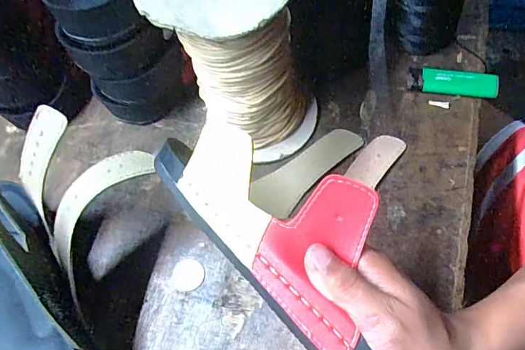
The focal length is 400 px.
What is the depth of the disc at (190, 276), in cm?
32.7
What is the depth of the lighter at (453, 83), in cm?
37.4
